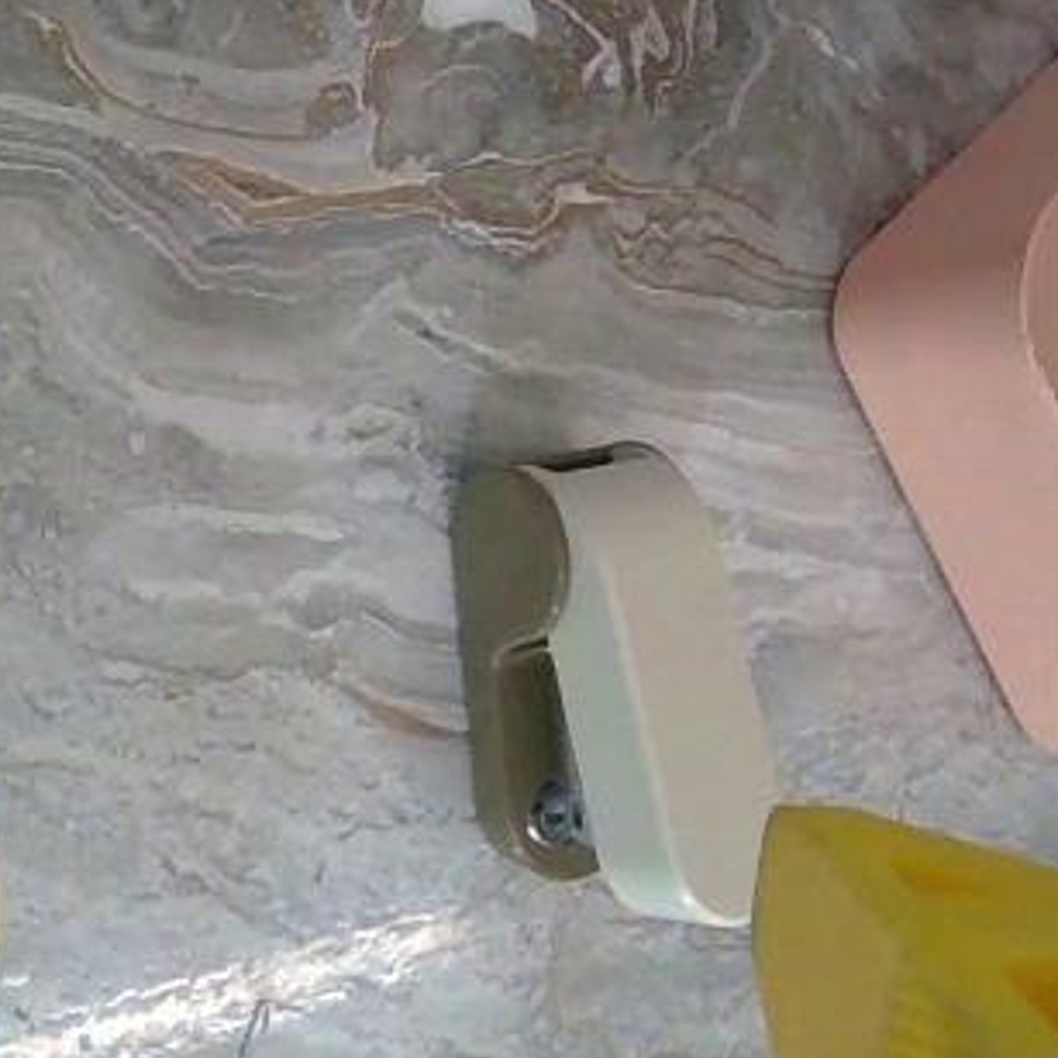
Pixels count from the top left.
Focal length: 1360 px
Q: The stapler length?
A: Approximately 2.5 inches.
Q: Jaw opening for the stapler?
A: Approximately 1.7 inches.
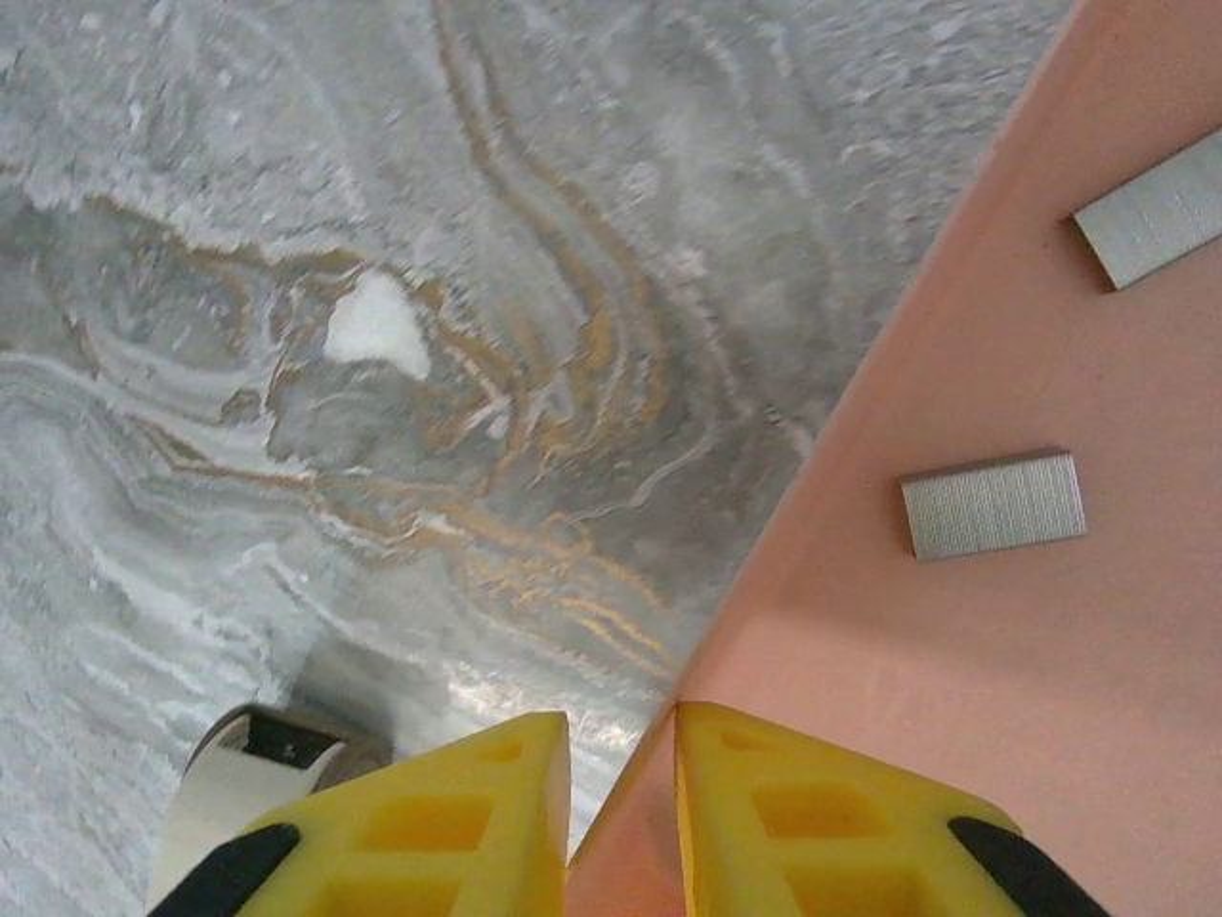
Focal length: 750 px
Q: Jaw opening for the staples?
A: Approximately 0.5 inches.
